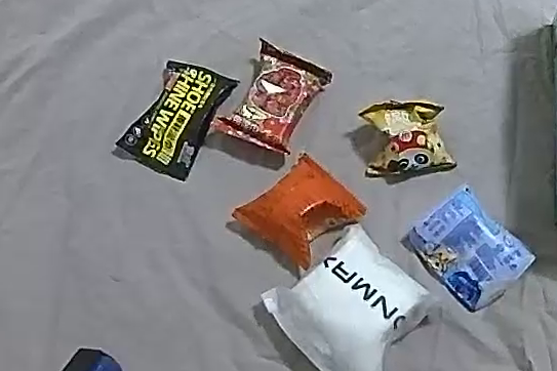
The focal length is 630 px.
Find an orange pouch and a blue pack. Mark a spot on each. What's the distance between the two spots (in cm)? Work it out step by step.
Orange pouch: pixel (300, 209), depth ≈ 53.0 cm
Blue pack: pixel (469, 263), depth ≈ 52.5 cm
Difference in the image plane ≈ 15.0 cm
Depth difference = 53.0 - 52.5 = 0.5 cm
Total distance = √(difference in the image plane² + depth difference²) = √(15.0² + 0.5²) = 15.0 cm
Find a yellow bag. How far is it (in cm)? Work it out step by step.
Pixel: (405, 140)
Edge pixels: (403, 101), (411, 175)
Size in pixels = √((411 - 403)² + (175 - 101)²) = 74 px
True size ≈ 6.9 cm
Depth = focal length · true size / size in pixels = 630 · 6.9 / 74 = 58.7 cm
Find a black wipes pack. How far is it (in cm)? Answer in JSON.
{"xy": [174, 132], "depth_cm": 59.6}
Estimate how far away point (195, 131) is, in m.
0.597
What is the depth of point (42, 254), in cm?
53.4
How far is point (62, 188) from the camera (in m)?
0.567
